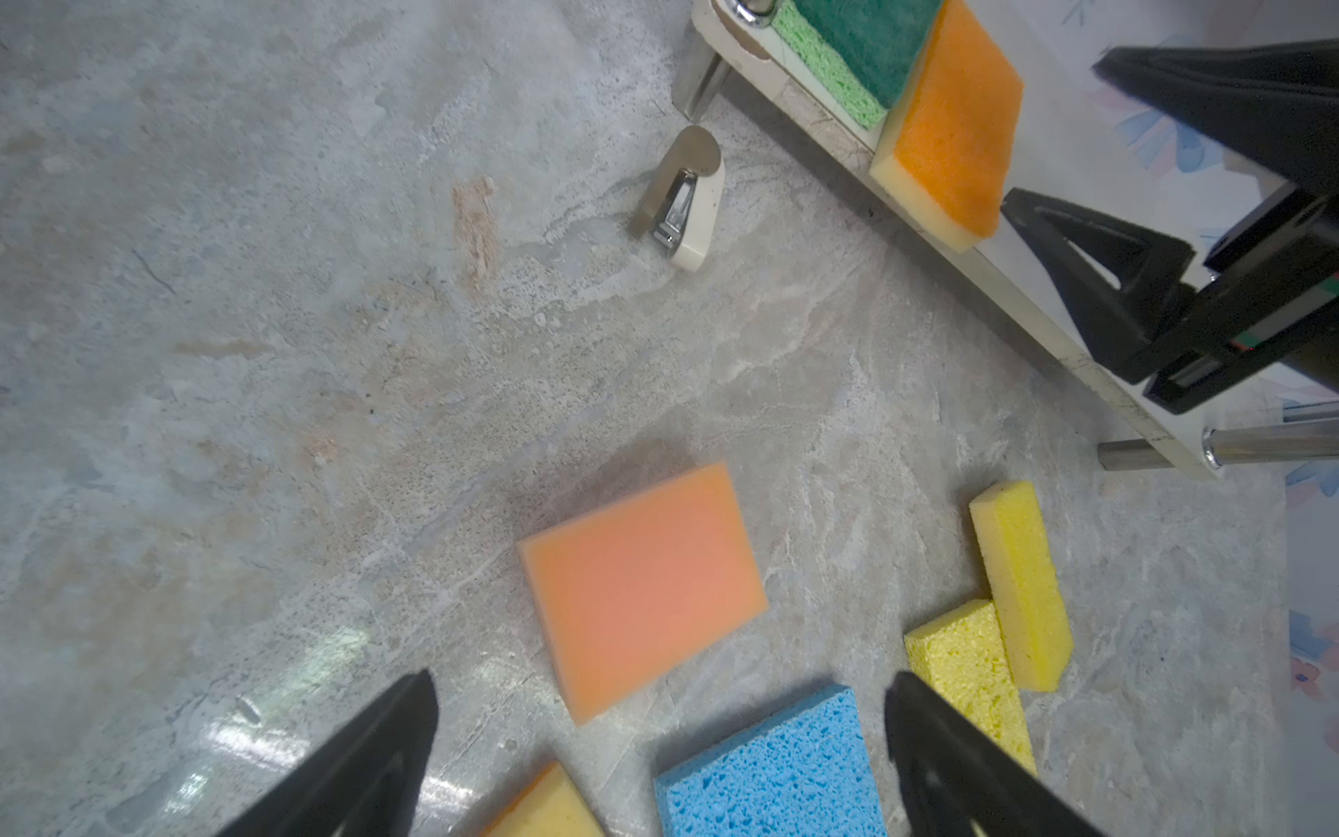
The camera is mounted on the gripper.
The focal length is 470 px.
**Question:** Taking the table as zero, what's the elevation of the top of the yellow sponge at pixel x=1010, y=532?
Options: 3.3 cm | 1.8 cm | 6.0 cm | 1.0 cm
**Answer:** 3.3 cm

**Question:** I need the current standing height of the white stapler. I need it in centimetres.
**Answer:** 2.7 cm.

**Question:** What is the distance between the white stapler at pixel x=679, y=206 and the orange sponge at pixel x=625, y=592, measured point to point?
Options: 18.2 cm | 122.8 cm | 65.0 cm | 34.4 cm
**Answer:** 18.2 cm

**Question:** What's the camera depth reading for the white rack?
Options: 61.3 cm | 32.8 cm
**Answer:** 32.8 cm

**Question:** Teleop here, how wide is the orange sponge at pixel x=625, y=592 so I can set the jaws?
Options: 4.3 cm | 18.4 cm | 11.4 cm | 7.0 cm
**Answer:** 7.0 cm

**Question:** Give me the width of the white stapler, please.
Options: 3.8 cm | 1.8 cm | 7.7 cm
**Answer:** 3.8 cm

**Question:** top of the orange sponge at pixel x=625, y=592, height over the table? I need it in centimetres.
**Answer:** 3.1 cm.

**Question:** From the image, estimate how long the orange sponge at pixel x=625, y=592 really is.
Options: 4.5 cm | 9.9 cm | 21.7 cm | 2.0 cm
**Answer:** 9.9 cm

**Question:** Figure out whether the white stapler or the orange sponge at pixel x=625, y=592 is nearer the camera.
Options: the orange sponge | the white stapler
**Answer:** the orange sponge

